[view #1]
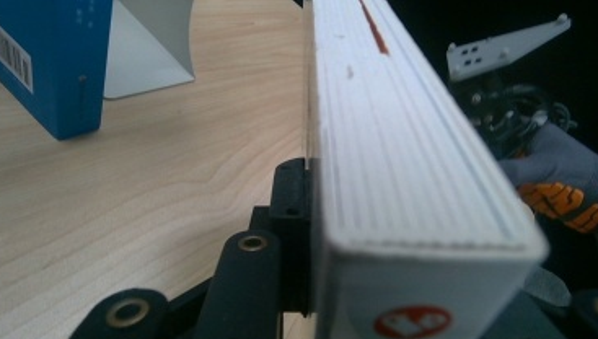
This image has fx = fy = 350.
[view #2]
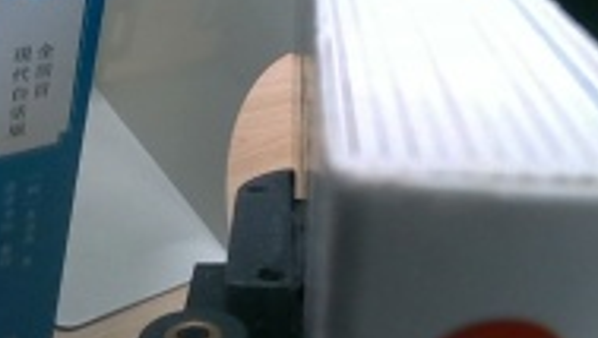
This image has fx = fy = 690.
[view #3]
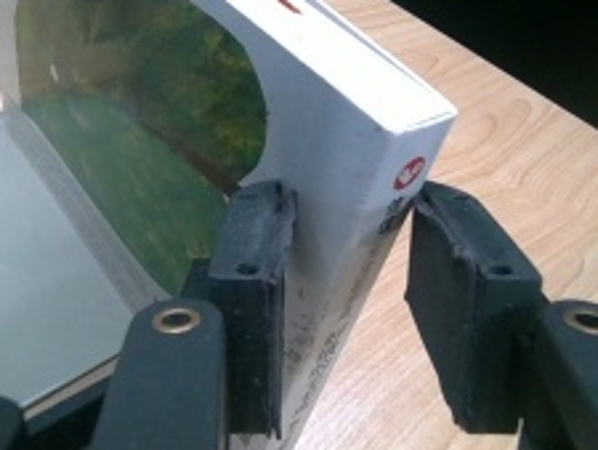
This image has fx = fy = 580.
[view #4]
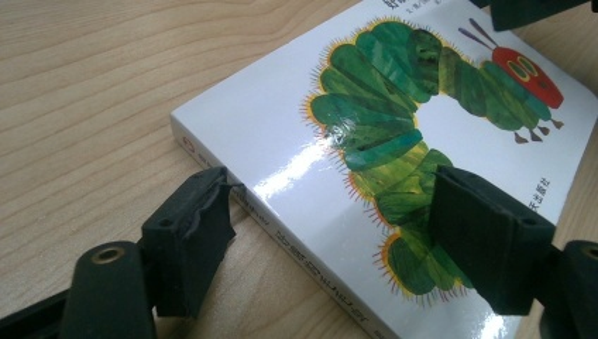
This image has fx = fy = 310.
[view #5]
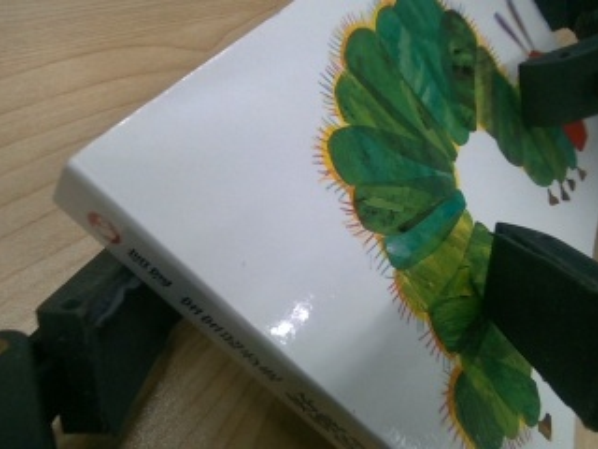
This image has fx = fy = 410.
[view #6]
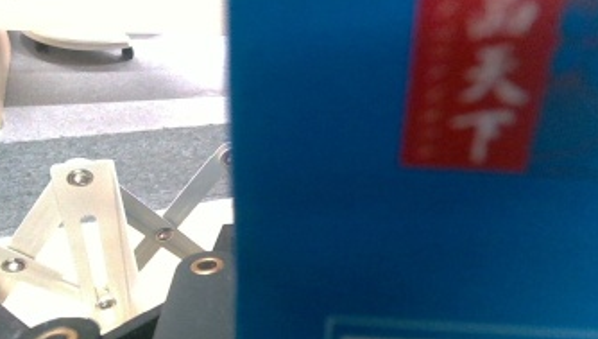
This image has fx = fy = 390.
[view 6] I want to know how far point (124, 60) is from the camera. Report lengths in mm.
around 1771 mm
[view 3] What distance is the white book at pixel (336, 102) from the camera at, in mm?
around 81 mm
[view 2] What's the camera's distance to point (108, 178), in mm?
around 312 mm
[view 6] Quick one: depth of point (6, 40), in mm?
around 1553 mm
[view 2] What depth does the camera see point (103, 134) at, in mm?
around 333 mm
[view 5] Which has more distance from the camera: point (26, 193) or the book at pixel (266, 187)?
point (26, 193)
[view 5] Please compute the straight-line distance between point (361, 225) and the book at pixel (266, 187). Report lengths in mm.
around 22 mm
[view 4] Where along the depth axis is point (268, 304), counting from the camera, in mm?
around 98 mm
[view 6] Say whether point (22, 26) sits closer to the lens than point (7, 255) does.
no
